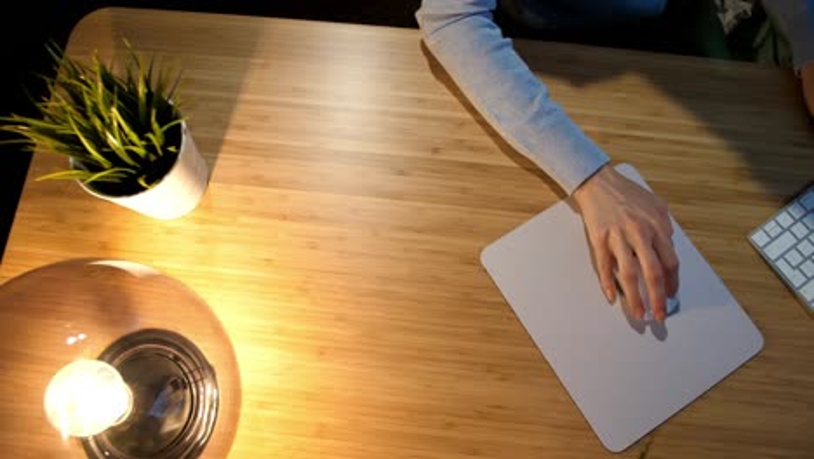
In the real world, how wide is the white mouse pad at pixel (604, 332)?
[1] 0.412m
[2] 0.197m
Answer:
[2]
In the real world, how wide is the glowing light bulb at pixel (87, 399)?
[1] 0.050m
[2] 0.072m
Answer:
[2]
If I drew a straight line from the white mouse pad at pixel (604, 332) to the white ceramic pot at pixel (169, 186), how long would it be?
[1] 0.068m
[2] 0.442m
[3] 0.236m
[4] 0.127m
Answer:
[2]
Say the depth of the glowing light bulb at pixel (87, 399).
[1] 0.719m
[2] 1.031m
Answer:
[1]
